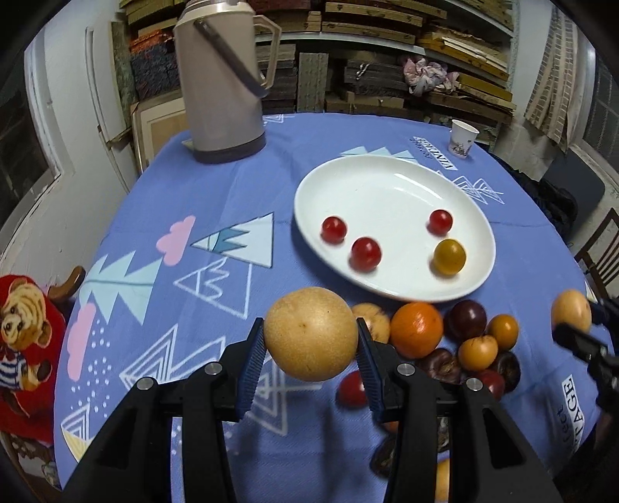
> Work out how far the white plate at (x=387, y=185) is from the camera's viewpoint. (Unit: centimetres) Number only.
33.6
> between the spot at (x=264, y=154) and the spot at (x=472, y=381) which is further from camera
spot at (x=264, y=154)
> The spot at (x=217, y=316) is less than 30 cm from camera, true?
yes
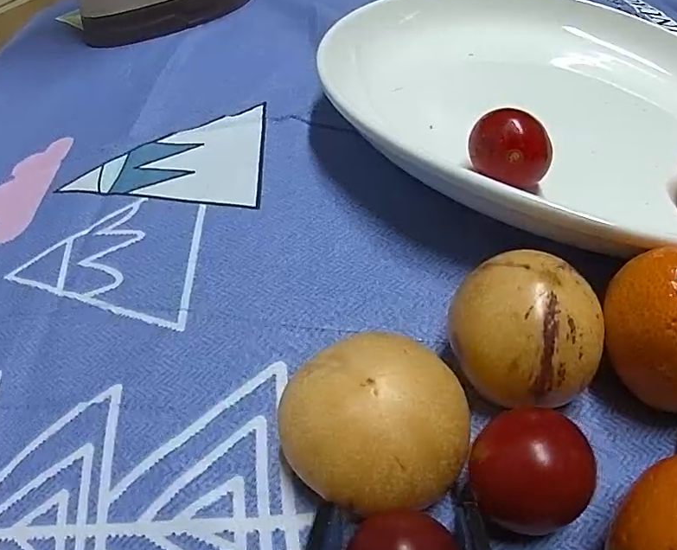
> Work out how far the white oval plate at (x=578, y=55) is from the camera's viewpoint. (Unit: centimetres) Number only.
29.6
> between the spot at (x=76, y=545) and the small red tomato at (x=508, y=146) which is further from camera
small red tomato at (x=508, y=146)
> The spot at (x=374, y=315) is less than 20 cm from camera, true?
yes
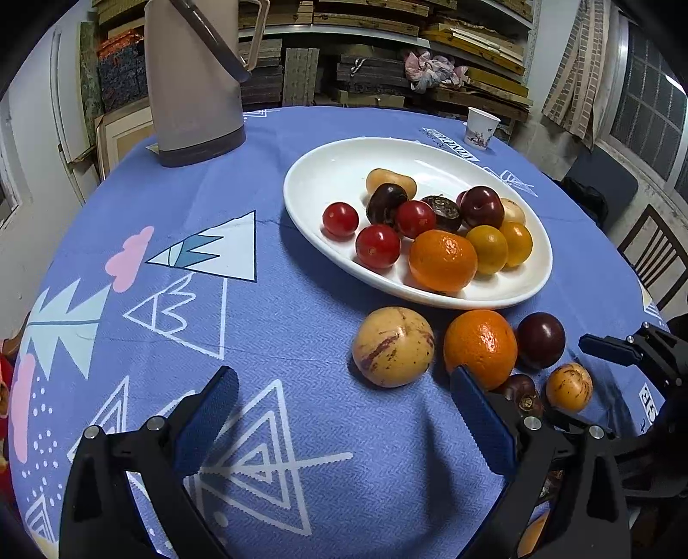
> Work out how far the bench at (x=280, y=301) is from the camera's viewpoint. (Unit: centimetres) Number only.
17.4
> between the orange at (x=480, y=348) and the spot at (x=329, y=367) which is further from camera
spot at (x=329, y=367)
> The white plate at (x=430, y=297) is less than 30 cm from camera, true?
yes
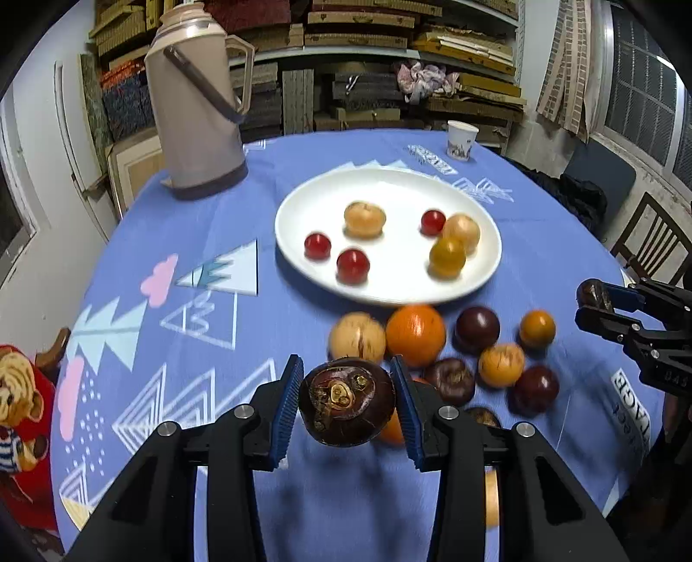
> Work out how far the spot at (x=372, y=115) is from the camera's viewpoint. (Unit: centimetres) Number only.
120.0
> between the spot at (x=219, y=503) and the spot at (x=177, y=308) which is further from camera
spot at (x=177, y=308)
> The spot at (x=352, y=304) is less than 50 cm from camera, true?
yes
